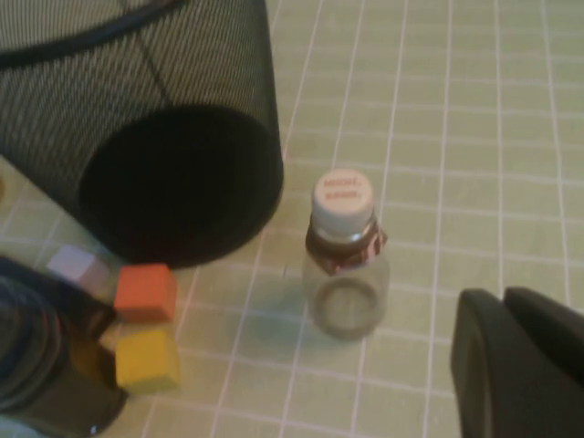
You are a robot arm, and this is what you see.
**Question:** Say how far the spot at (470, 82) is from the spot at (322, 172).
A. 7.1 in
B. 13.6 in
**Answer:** A

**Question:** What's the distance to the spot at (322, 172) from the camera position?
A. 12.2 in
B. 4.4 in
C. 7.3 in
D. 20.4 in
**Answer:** D

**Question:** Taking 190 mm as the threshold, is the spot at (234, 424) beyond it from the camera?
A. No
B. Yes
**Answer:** B

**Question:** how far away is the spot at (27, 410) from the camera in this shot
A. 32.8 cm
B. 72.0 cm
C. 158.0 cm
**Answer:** A

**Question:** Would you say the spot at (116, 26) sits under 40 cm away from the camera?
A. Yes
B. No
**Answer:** A

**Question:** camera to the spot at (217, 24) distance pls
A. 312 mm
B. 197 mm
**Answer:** A

